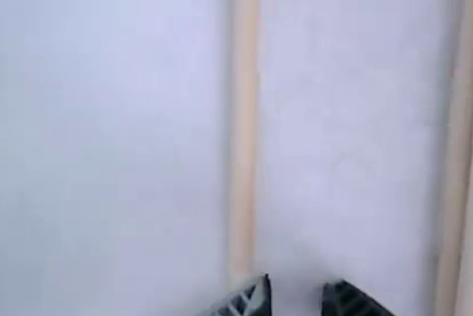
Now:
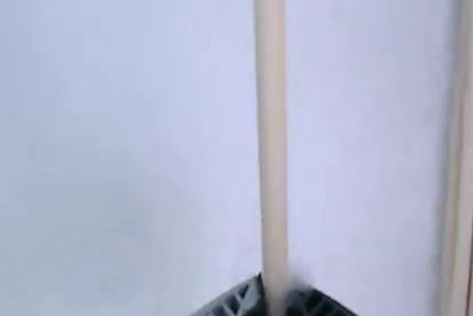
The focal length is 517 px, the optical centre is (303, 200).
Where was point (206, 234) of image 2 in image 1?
[53, 249]
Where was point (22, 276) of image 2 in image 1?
out of view
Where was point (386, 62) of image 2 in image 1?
out of view
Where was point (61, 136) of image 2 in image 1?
out of view
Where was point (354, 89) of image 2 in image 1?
out of view
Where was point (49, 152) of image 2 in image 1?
out of view
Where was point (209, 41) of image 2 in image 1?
out of view
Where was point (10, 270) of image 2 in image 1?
out of view
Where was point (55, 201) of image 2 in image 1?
out of view
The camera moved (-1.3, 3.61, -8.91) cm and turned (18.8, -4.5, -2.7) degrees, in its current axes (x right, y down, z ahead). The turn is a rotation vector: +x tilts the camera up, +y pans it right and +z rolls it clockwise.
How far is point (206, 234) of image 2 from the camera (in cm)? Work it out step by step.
Match in image 1: (53, 249)
Lens distortion: small
Corrected for the turn = (53, 249) rotated by (-18.8, 4.5, 2.7) degrees = (77, 415)
Parallax in y = 415 − 234 = 181 px
Pixels from centre = 415 − 200 = 215 px
Depth = (focal length × move down − pixels from centre × move ahead) ÷ parallax = (517 × 3.61 − 215 × (-8.91)) ÷ 181 = (1866.37 − (-1915.65)) ÷ 181 = 3782.02 ÷ 181 = 20.9 cm
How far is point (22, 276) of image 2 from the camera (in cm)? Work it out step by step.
Match in image 1: out of view, so can't triangulate
Depth ≈ 21.6 cm
